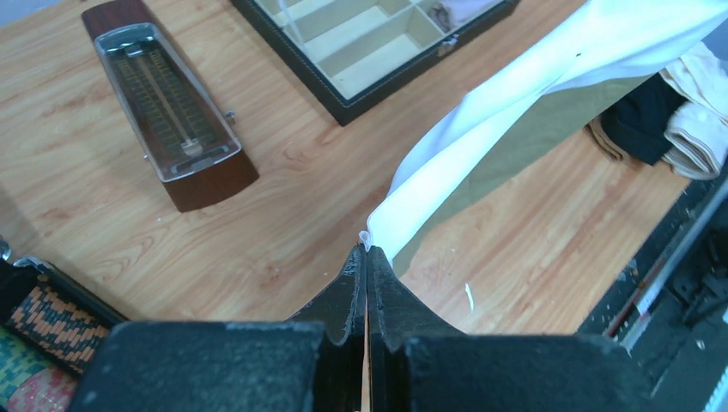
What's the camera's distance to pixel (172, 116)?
About 28.1 centimetres
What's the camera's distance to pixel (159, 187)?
About 39.9 centimetres
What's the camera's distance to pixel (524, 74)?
About 19.4 centimetres
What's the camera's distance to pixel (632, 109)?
About 47.1 centimetres
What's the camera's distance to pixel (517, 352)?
About 3.3 centimetres
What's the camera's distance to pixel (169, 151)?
About 30.7 centimetres
